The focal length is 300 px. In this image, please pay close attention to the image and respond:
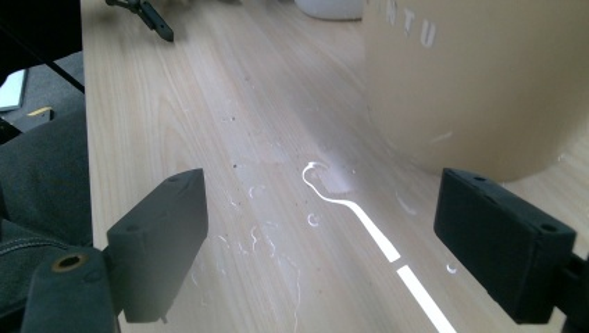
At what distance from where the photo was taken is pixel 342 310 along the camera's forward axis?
15.9 centimetres

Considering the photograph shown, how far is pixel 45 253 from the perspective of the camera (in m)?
0.30

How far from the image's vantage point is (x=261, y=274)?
0.18 m

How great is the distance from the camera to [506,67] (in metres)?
0.12

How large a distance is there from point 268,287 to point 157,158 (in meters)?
0.14

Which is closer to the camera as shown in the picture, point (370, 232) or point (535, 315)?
point (535, 315)

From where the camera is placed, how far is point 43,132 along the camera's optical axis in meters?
0.36

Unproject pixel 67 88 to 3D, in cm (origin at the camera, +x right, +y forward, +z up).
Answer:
(-112.9, 149.4, 39.6)

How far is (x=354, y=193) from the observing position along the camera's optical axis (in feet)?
0.64

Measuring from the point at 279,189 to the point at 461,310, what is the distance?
0.12 metres

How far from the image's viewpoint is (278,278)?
17.4 centimetres

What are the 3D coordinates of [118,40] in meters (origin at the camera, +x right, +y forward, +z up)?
(-0.202, 0.347, 0.147)

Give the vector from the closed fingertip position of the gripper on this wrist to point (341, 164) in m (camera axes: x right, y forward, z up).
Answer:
(0.024, 0.096, 0.010)

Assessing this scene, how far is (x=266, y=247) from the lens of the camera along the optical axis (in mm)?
185

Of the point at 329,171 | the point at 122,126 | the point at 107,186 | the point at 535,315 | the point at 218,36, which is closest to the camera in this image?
the point at 535,315

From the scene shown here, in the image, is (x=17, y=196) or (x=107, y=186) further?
(x=17, y=196)

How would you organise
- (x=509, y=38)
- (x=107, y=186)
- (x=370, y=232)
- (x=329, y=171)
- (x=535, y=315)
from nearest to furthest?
1. (x=535, y=315)
2. (x=509, y=38)
3. (x=370, y=232)
4. (x=329, y=171)
5. (x=107, y=186)

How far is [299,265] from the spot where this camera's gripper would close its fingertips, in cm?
8.0

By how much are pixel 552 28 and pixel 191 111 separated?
23.9cm

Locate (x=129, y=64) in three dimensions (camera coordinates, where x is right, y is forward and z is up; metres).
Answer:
(-0.173, 0.317, 0.109)

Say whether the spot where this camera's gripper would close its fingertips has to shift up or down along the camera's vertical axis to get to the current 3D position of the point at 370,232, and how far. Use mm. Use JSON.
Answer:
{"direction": "down", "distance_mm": 31}

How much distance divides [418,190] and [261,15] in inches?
9.97

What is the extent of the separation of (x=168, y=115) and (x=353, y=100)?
0.16m

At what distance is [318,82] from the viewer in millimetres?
257

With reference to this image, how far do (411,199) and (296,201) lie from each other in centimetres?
7.3

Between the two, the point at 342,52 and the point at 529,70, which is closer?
the point at 529,70

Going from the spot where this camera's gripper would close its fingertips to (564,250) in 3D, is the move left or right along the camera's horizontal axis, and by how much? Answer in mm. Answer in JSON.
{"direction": "right", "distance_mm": 48}
